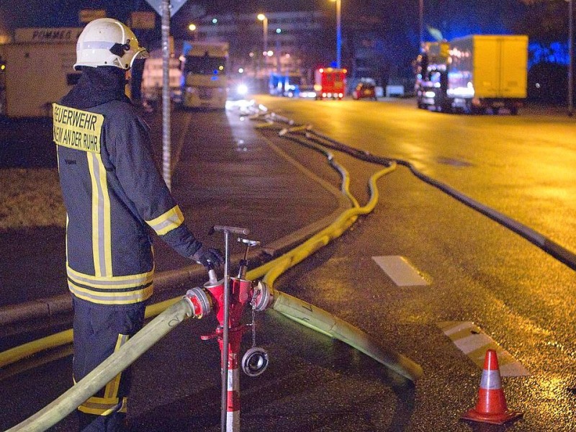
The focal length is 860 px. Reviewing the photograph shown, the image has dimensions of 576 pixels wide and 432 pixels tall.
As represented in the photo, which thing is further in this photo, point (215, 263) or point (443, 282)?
point (443, 282)

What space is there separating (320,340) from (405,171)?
11796 mm

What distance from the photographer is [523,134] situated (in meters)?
27.5

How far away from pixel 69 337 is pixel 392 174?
1172 cm

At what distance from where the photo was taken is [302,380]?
5.52 meters

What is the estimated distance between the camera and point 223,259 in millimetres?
3770

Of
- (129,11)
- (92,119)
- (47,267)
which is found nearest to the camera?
(92,119)

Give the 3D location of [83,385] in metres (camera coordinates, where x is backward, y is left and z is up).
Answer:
(-3.69, 0.88, -0.73)

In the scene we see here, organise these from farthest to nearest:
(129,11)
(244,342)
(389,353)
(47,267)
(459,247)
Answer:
(129,11) → (459,247) → (47,267) → (244,342) → (389,353)

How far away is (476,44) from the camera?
140 ft

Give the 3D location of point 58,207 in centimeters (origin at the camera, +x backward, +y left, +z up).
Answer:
(-1150, 307, 12)

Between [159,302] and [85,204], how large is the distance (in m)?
3.79

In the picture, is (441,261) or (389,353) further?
(441,261)

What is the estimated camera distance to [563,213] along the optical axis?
12.1m

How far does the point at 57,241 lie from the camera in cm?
948

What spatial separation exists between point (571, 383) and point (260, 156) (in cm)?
1572

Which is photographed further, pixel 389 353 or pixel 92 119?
pixel 389 353

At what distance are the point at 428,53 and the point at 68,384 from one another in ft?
154

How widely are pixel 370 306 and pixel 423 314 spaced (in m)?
0.51

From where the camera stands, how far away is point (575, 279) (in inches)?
333

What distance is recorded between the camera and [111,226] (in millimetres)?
3818

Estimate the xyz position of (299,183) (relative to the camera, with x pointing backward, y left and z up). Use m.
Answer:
(-15.22, -0.20, 0.57)

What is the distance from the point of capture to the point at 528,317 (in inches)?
277
